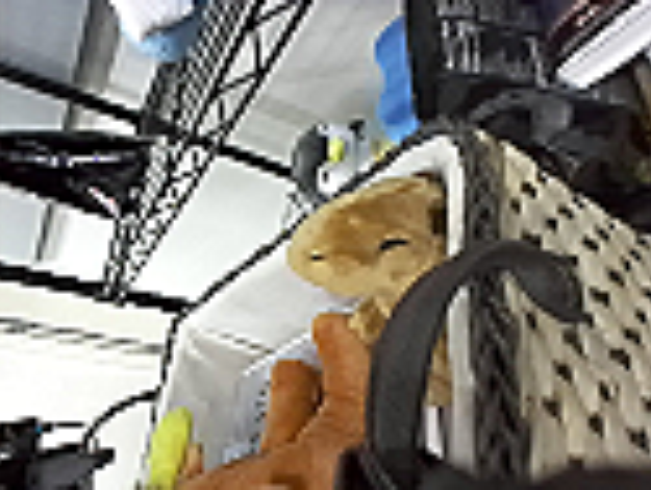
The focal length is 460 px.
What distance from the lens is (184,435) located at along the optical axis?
400 mm

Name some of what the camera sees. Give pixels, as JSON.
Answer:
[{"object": "brown plush toy", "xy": [361, 247]}]

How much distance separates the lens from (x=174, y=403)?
41.7cm

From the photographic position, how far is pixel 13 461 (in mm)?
423

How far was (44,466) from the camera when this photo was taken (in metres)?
0.423
